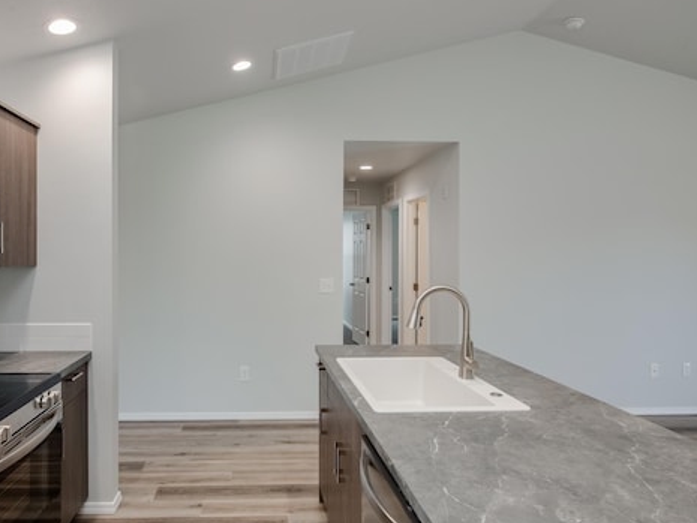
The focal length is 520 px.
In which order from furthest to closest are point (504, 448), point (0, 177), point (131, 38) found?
point (131, 38)
point (0, 177)
point (504, 448)

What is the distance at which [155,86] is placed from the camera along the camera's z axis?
11.2 ft

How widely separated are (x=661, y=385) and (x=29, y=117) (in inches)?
201

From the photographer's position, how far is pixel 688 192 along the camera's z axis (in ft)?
15.3

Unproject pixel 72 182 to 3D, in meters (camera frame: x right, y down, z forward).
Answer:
(-1.42, -0.41, 2.58)

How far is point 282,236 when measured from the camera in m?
4.28

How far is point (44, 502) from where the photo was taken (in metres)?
1.91

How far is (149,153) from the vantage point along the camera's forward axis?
4.12m

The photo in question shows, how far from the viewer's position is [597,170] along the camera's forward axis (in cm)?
458

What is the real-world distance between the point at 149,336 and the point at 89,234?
1.74 meters

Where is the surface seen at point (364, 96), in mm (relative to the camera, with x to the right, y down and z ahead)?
(125, -1364, 4375)

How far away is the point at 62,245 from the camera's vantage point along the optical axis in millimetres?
2566

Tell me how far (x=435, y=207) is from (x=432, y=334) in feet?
3.98

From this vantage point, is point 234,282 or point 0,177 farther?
point 234,282

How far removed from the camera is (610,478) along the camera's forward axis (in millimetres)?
1130

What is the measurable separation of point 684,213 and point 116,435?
4.72 m

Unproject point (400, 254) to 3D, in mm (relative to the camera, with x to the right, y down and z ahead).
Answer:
(613, -87, 6331)

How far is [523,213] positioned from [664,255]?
4.14 ft

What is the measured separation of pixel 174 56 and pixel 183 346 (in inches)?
88.4

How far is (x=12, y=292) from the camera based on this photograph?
8.29 ft

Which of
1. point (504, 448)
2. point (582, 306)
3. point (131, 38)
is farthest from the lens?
point (582, 306)

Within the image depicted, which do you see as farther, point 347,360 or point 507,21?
point 507,21
